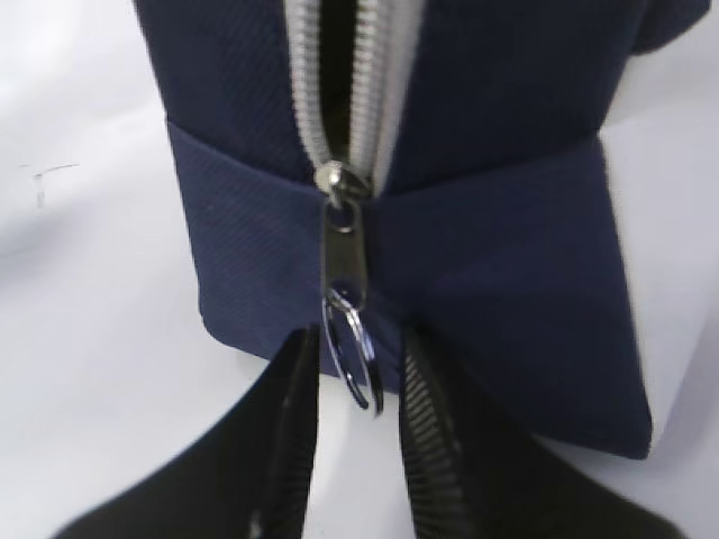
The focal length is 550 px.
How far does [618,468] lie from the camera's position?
0.154 m

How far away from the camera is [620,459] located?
15.6cm

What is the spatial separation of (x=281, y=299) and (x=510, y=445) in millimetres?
82

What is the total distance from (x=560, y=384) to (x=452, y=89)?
3.25 inches

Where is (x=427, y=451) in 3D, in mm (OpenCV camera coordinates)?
(11, 33, 89)

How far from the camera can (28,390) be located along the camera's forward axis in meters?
0.192

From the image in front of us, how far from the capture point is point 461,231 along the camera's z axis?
0.108m

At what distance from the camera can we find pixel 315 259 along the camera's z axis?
12.1cm

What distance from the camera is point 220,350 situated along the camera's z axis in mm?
196

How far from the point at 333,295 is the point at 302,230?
16 millimetres

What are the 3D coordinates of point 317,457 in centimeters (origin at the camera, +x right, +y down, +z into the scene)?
(-1.3, 6.2, 16.4)

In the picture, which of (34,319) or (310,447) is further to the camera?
(34,319)

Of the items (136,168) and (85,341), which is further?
(136,168)

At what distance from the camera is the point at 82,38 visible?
409 millimetres

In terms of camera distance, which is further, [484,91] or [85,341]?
[85,341]

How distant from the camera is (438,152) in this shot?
9.6 cm

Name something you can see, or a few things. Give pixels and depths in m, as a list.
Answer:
- slider [338, 181]: 0.095 m

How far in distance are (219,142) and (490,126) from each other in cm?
5.4
